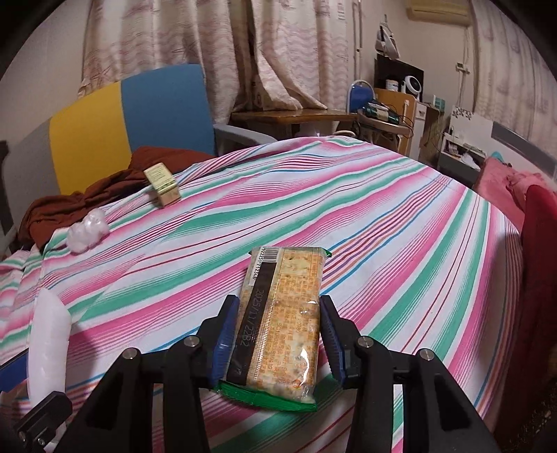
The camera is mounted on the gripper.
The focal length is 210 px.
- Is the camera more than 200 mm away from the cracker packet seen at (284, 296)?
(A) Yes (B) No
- (B)
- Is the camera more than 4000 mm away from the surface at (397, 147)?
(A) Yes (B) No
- (B)
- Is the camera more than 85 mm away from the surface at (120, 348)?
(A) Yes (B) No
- (A)
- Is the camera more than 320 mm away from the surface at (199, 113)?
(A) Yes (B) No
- (A)
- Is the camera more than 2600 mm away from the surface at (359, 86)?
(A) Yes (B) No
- (B)
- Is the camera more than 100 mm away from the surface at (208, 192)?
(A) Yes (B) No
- (A)
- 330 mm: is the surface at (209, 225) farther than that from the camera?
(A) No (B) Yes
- (A)
